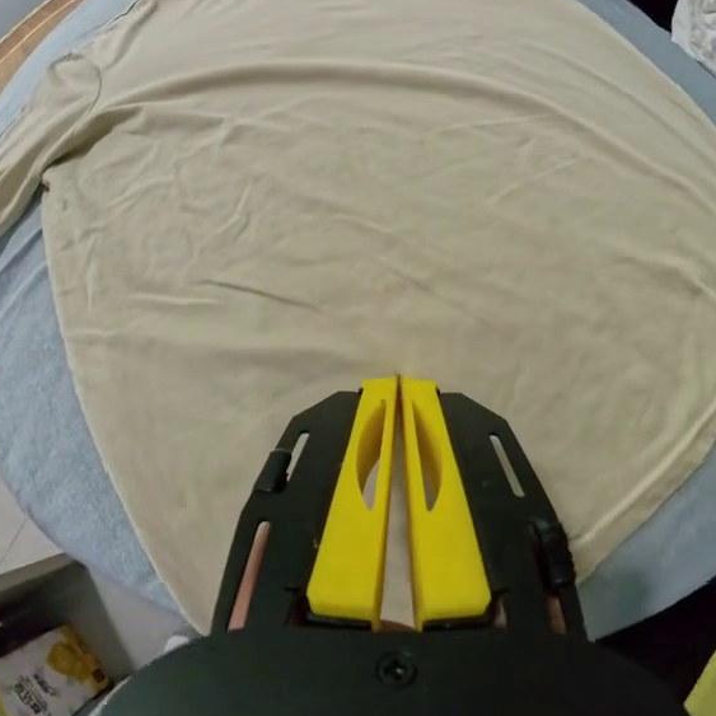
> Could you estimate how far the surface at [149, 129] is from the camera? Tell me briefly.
Around 0.258m.
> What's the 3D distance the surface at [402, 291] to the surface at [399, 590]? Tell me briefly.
0.175m or so.
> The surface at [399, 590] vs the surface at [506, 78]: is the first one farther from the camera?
No
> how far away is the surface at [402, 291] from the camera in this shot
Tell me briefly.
0.214m from the camera.
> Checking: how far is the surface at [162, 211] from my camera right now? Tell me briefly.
Maybe 0.237m.
